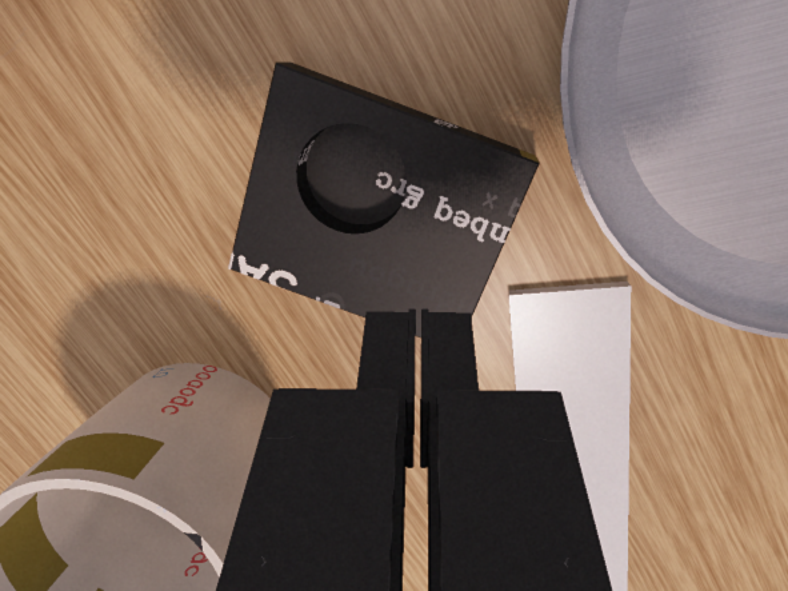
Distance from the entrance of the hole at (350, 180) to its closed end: 0.9 cm
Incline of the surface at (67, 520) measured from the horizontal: 87°
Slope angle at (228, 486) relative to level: 88°
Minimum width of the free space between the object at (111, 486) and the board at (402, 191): 4.1 cm
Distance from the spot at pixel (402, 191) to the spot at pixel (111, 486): 10.0 cm
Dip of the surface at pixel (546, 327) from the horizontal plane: 0°
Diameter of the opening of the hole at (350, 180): 2.9 cm
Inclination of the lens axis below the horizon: 64°
